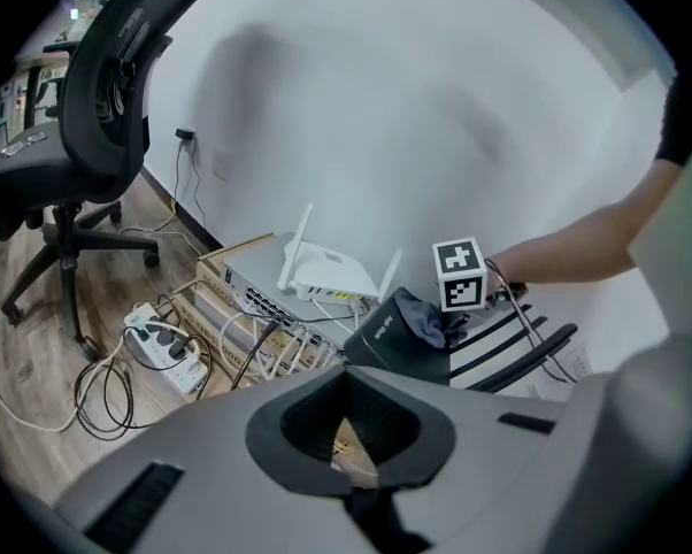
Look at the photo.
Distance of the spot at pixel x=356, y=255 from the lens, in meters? 0.447 m.
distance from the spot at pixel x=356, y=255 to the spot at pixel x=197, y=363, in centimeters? 44.9 cm.
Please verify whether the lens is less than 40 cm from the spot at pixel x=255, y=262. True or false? True.
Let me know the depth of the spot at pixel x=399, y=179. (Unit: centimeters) 34.2 cm.
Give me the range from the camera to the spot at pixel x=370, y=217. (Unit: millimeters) 398 mm.
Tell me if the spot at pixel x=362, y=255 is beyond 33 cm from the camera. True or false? True.
